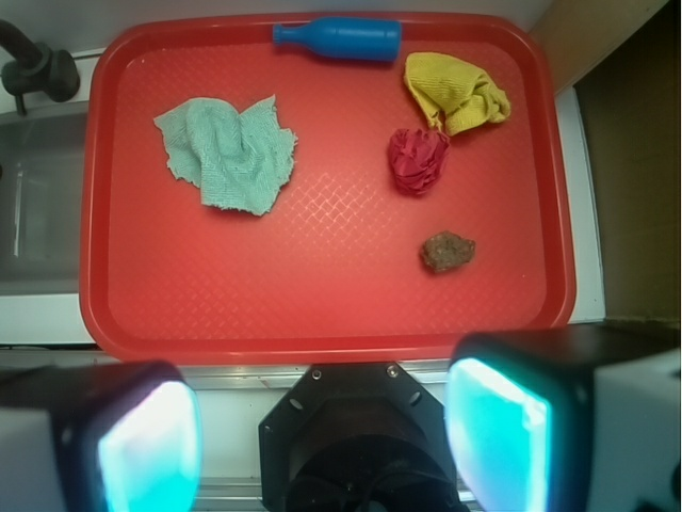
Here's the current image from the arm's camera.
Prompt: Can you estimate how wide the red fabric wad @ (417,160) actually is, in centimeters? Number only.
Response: 4.8

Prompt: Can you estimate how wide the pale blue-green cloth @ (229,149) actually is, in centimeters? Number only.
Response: 11.4

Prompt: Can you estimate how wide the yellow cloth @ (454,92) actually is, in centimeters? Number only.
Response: 5.8

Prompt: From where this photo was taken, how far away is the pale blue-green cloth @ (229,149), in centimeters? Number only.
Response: 29.9

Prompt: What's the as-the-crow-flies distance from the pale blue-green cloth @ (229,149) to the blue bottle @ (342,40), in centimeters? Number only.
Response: 14.0

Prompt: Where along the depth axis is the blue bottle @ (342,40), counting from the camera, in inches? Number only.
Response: 12.0

